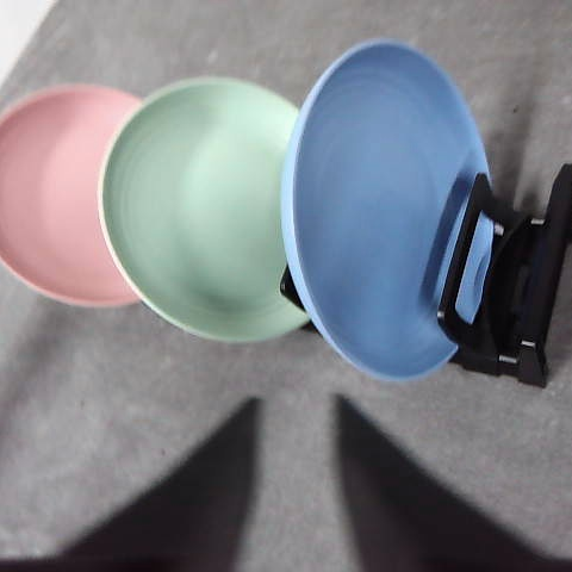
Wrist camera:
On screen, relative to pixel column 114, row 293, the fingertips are lower.
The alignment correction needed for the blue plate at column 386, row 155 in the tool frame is 5.6 cm right and 2.7 cm up.
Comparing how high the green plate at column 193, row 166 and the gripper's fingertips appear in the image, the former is higher.
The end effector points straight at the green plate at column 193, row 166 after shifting 7.8 cm left and 0.7 cm up.
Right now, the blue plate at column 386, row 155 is 24.0 cm from the gripper tips.
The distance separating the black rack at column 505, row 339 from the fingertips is 26.8 cm.
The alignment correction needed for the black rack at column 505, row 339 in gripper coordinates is 13.8 cm right and 8.9 cm down.
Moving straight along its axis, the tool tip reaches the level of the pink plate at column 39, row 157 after 38.6 cm.
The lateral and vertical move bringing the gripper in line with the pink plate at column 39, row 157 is 22.7 cm left and 0.3 cm up.
